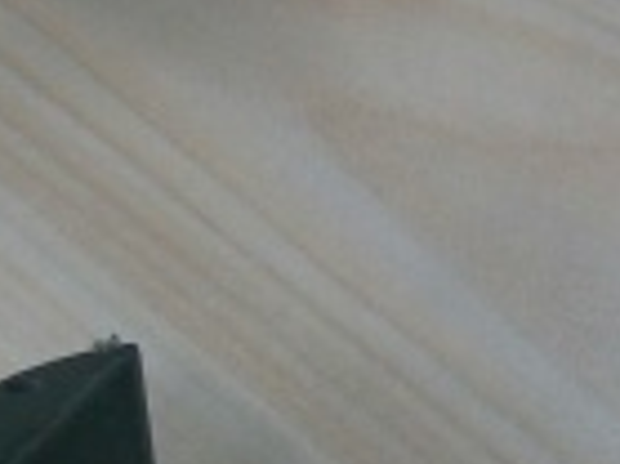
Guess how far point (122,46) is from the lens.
0.139 m
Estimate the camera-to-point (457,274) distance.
0.111 m
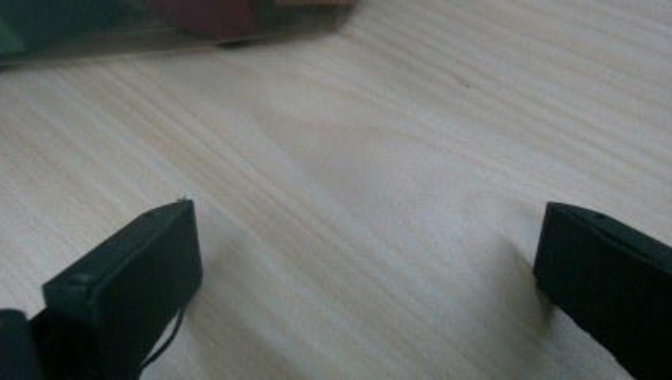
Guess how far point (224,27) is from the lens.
0.129 m
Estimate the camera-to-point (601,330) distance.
0.067 m
